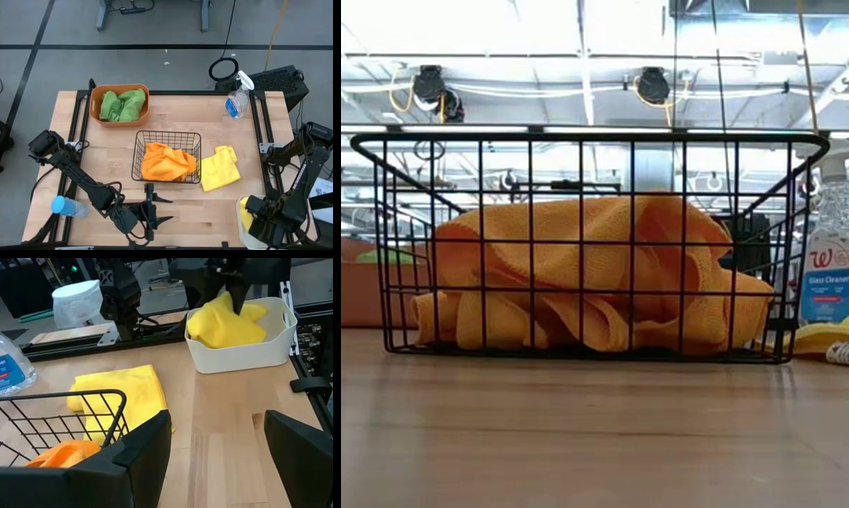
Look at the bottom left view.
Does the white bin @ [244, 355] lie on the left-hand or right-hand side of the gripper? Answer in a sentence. The lateral correction needed for the white bin @ [244, 355] is to the right.
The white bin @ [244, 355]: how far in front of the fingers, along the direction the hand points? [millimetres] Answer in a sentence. The remaining forward travel before the fingers are even with the white bin @ [244, 355] is 306 mm.
